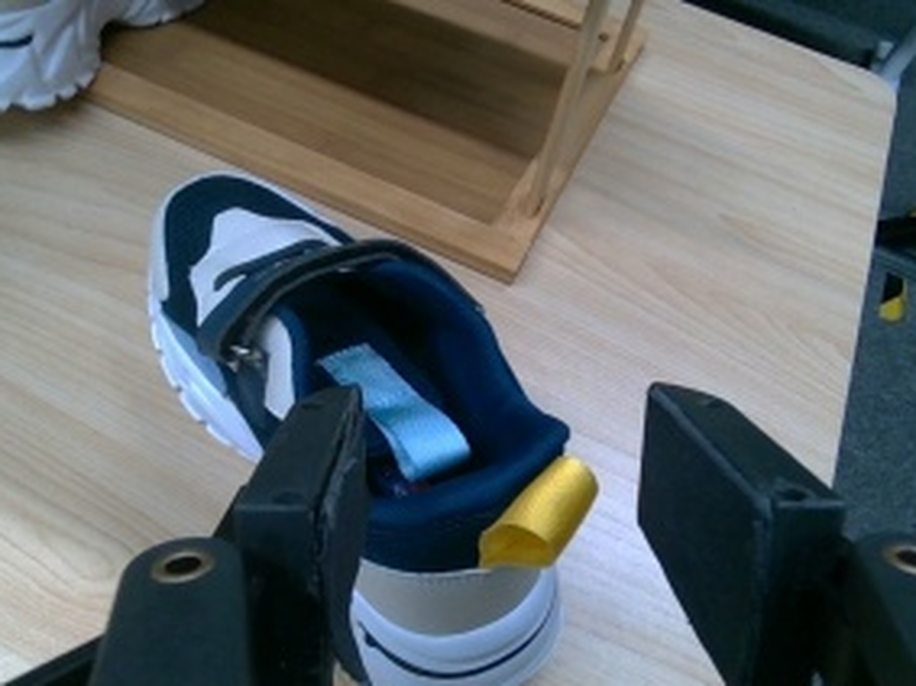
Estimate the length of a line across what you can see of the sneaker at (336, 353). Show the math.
Real size: about 21.3 cm
Endpoints: (226, 175), (533, 670)
Apparent size = sqrt((533 - 226)^2 + (670 - 175)^2) = 582 px
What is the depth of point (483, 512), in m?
0.163
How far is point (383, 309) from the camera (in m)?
0.252
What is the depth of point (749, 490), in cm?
7.5
